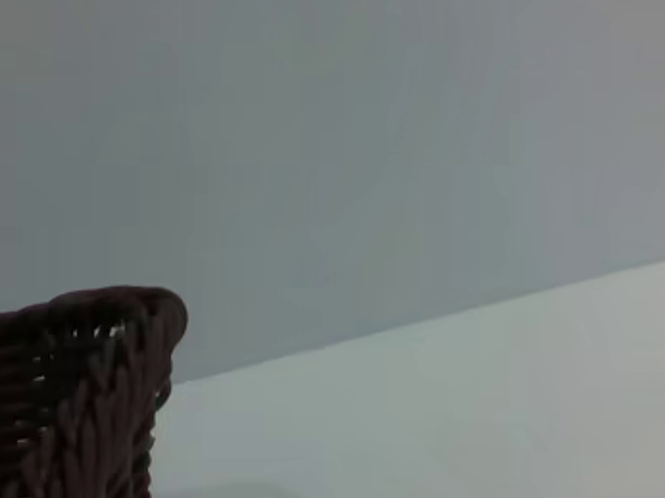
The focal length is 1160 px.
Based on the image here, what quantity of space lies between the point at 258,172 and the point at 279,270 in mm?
47

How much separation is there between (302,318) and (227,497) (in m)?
0.119

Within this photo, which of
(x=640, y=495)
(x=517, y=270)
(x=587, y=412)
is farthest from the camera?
(x=517, y=270)

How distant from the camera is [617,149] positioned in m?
0.500

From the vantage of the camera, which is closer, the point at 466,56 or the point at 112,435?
the point at 112,435

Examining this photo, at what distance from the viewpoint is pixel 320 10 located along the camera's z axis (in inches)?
18.28

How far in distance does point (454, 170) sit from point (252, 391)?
128 mm

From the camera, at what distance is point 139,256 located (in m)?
0.499

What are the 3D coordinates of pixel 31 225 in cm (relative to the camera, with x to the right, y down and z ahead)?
(-12.8, -1.0, 48.9)

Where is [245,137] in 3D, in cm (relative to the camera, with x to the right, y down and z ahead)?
(-3.6, -4.6, 48.2)

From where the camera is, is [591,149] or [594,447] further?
[591,149]

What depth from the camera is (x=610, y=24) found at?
478mm

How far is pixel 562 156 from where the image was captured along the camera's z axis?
1.639ft

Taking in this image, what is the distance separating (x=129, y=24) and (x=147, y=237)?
0.302 ft

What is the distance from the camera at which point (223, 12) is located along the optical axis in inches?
18.15

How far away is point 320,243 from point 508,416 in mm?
123

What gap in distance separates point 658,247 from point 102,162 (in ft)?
0.801

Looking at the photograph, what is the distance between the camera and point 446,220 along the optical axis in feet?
1.661

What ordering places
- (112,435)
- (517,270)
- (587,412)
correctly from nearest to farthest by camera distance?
(112,435) → (587,412) → (517,270)

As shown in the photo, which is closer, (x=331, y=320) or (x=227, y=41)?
(x=227, y=41)

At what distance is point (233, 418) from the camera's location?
1.576 feet

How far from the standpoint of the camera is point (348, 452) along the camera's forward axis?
1.408 ft

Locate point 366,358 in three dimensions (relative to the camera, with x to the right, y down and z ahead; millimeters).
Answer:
(15, 48, 504)
